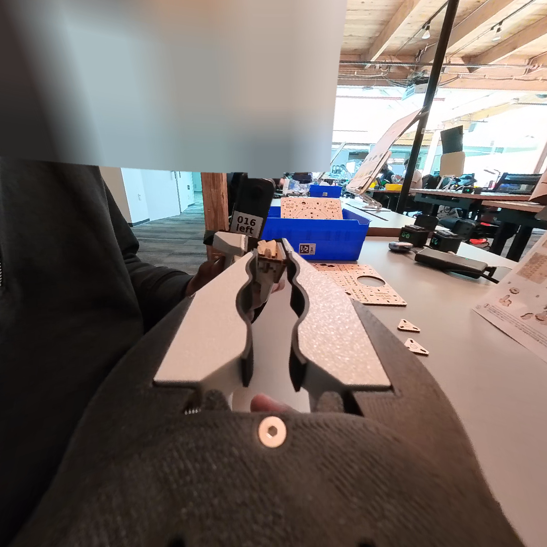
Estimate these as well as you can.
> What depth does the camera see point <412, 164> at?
Around 146.6 cm
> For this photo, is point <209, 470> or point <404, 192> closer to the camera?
Point <209, 470>
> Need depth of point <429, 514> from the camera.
Around 4.0 cm
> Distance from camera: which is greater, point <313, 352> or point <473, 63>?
Point <473, 63>
